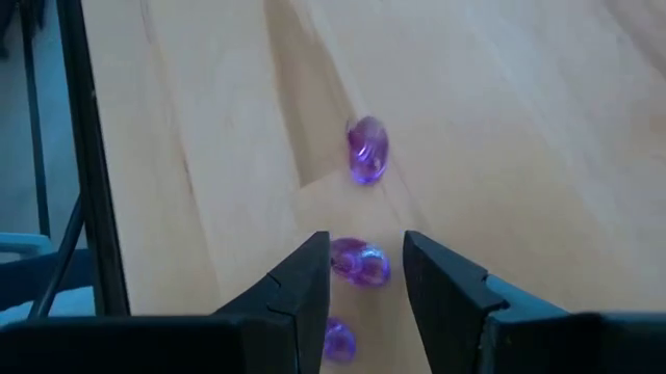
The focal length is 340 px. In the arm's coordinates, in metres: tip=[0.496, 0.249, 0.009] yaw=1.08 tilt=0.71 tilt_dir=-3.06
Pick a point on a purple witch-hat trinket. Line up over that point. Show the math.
Purple witch-hat trinket: pixel (360, 263)
Spot straight below the gripper: (379, 246)
Offset right in the image ≈ -0.006 m
Offset up in the image ≈ -0.006 m
Image right, in the arm's axes = (cos(yaw), sin(yaw)) = (cos(1.08), sin(1.08)) = (0.471, 0.882)
Image up, in the arm's axes = (-sin(yaw), cos(yaw)) = (-0.882, 0.471)
Move = offset right × image right + offset up × image up = -0.006 × (0.471, 0.882) + (-0.006) × (-0.882, 0.471) = (0.002, -0.008) m
Goal = tip + move = (0.496, 0.249) + (0.002, -0.008) = (0.498, 0.241) m
Distance to move = √(0.002² + (-0.008)²) = 0.008 m
Lined up before the move (within 0.02 m)? 0.008 < 0.02, so yes
